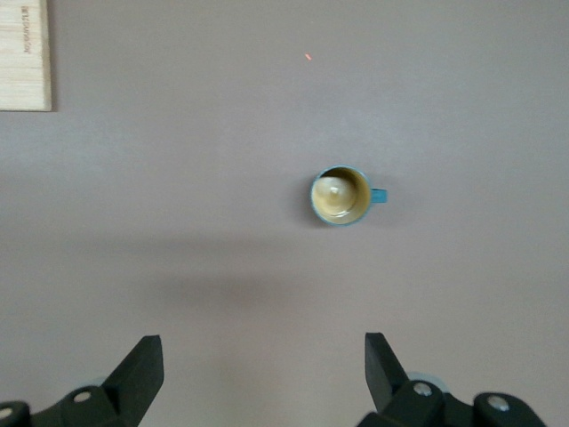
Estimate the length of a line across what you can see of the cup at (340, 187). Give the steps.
Physical size ≈ 9.4 cm
Edge pixels: (327, 168), (362, 218)
Size in pixels = √((362 − 327)² + (218 − 168)²) = 61 px
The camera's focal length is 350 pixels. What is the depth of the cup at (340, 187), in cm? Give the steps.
Distance = focal length × physical size ÷ size in pixels = 350 × 9.4 ÷ 61 = 53.9 cm
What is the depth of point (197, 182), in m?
0.559
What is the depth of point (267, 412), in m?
0.593
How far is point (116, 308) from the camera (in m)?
0.586
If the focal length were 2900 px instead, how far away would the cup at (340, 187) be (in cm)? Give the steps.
Distance = focal length × physical size ÷ size in pixels = 2900 × 9.4 ÷ 61 = 446.9 cm
